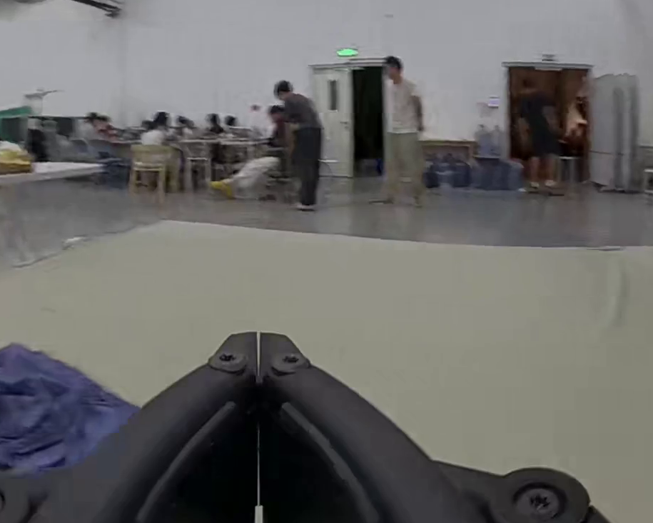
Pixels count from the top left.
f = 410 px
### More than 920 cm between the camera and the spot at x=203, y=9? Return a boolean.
False

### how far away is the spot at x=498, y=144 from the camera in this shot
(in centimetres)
About 609.9 cm

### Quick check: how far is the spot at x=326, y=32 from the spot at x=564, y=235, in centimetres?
About 532.0 cm

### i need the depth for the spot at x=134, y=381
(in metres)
About 0.570 m

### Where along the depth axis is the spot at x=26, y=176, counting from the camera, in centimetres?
About 104.3 cm

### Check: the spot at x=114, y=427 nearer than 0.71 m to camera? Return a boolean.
True

